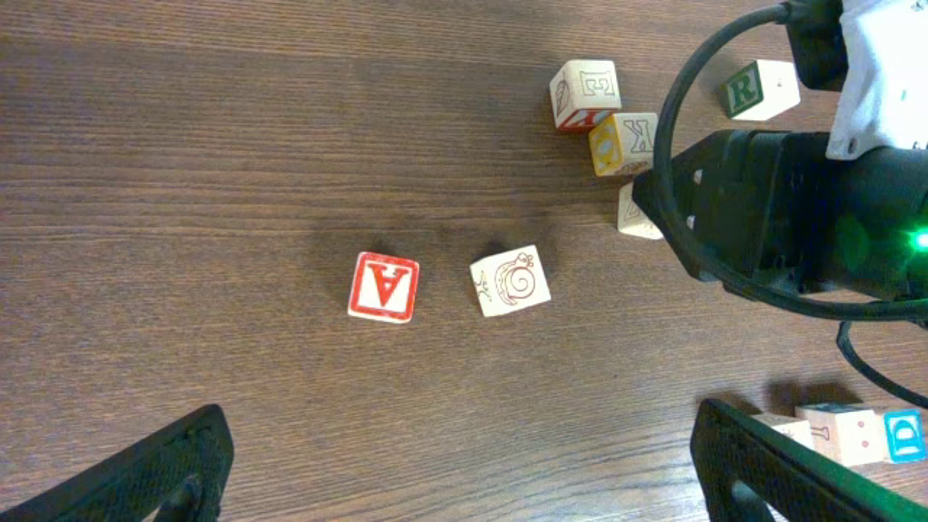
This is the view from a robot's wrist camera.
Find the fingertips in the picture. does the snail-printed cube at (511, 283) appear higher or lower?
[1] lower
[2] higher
[2]
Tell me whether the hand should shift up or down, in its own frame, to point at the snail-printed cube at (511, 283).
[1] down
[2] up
[1]
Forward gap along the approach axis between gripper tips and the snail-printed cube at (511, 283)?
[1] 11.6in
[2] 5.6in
[2]
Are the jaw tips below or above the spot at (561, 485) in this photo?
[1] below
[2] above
[2]
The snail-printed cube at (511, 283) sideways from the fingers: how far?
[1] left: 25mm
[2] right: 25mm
[2]
